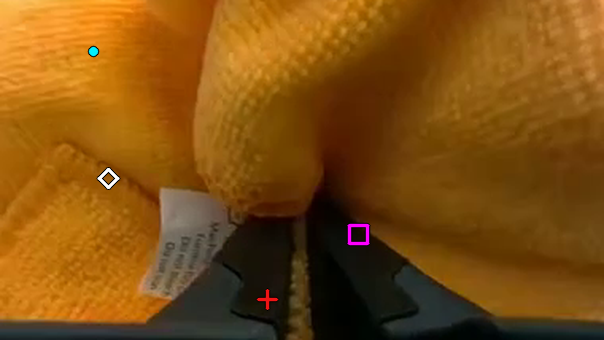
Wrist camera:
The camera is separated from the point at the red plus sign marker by 64 mm.
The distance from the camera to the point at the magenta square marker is 86 mm.
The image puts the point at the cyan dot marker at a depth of 102 mm.
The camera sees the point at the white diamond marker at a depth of 105 mm.
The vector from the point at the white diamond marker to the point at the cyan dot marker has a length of 27 mm.
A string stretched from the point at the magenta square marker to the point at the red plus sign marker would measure 26 mm.
